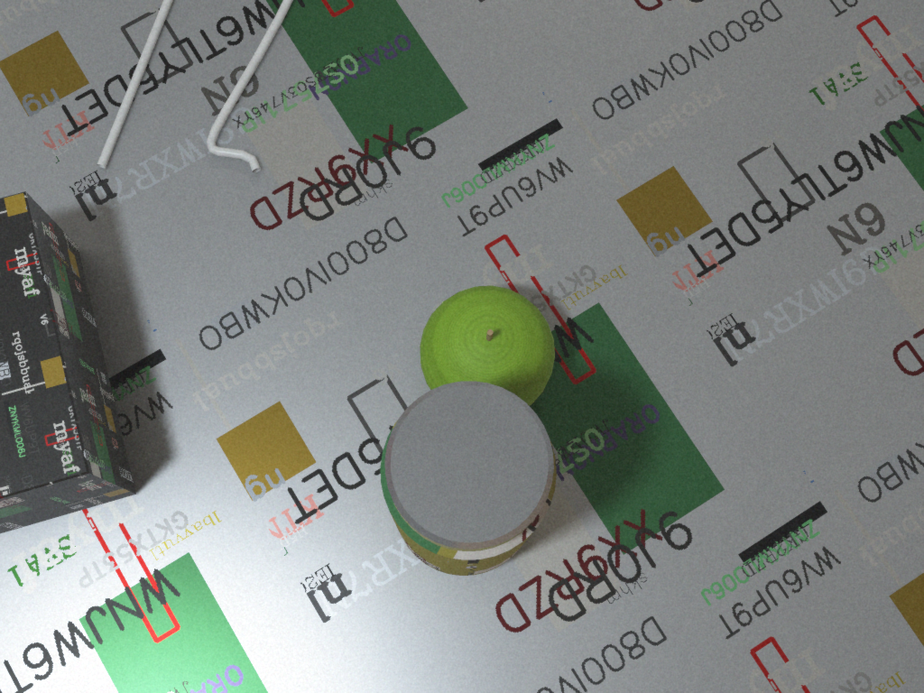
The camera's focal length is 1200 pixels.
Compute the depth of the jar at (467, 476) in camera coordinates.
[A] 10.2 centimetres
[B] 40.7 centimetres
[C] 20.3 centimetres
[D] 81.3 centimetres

B

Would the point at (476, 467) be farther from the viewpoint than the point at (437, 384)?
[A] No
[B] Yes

A

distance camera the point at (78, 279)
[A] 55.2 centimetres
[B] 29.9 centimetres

A

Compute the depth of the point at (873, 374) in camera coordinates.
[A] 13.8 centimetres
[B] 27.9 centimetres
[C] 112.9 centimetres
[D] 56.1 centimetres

D

